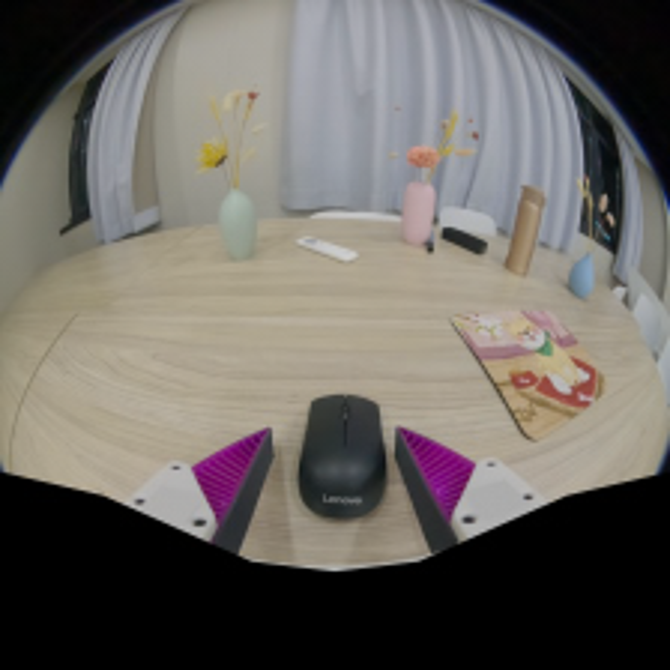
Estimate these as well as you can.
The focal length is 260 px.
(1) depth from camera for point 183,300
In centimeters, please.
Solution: 36
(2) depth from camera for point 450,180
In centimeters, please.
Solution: 92
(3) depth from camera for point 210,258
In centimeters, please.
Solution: 48
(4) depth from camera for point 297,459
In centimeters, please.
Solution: 18
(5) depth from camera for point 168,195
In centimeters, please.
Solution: 96
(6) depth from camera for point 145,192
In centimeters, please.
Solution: 82
